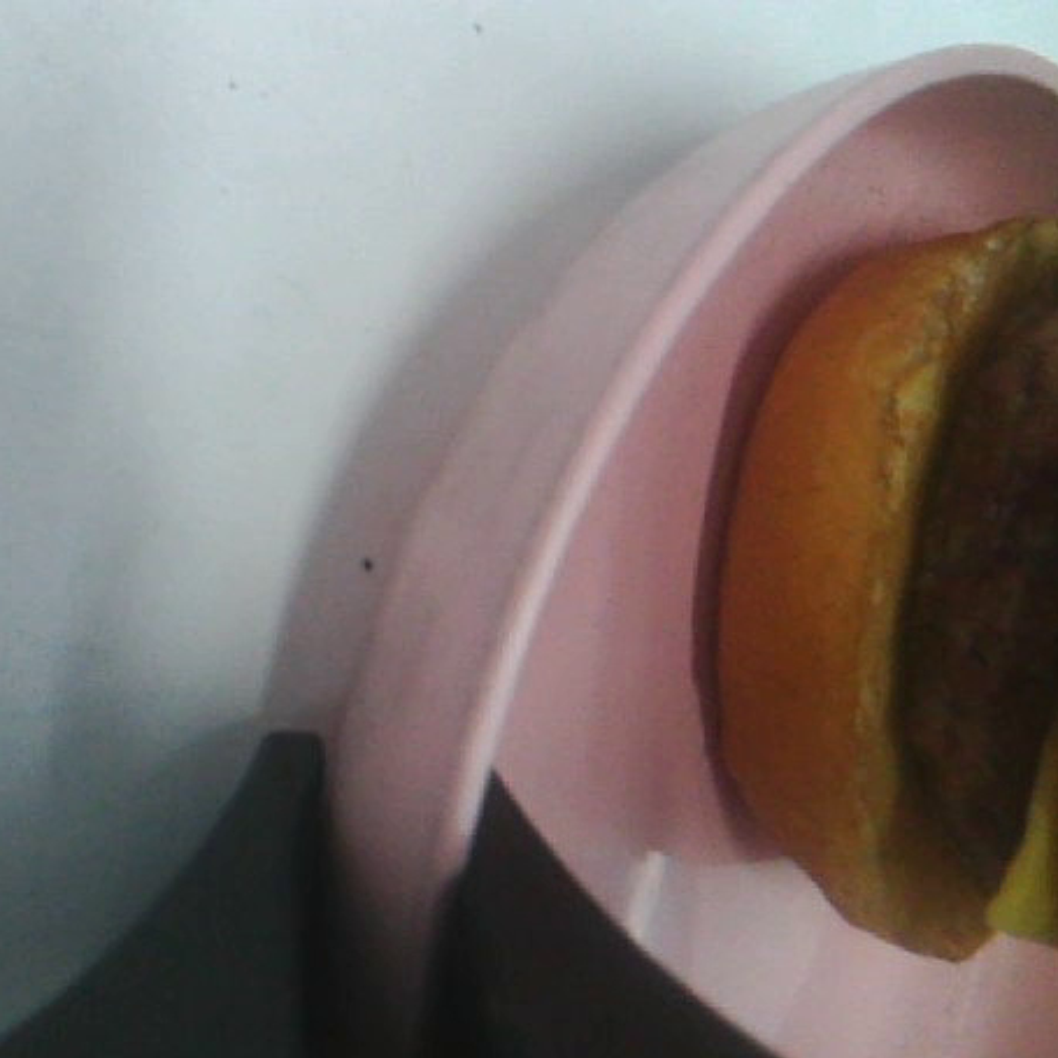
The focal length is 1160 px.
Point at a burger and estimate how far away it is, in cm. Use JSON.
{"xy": [910, 582], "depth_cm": 13.2}
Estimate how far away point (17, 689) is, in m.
0.102
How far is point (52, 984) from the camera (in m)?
0.105
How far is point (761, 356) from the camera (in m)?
0.147
